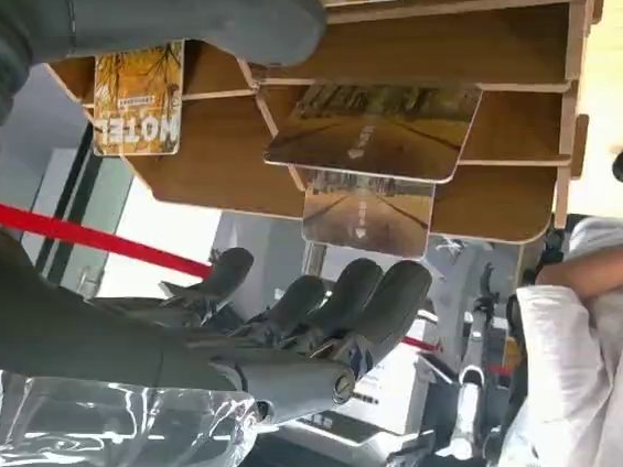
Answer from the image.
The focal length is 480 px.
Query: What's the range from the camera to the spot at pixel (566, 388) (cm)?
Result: 70.9 cm
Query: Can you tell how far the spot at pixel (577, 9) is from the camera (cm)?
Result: 11.3 cm
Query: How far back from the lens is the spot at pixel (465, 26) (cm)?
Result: 14.3 cm
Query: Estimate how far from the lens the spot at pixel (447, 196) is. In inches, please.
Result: 7.2 in
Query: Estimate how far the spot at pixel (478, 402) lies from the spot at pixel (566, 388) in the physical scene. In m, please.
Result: 1.341 m
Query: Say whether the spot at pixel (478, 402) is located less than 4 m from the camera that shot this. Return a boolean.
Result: true
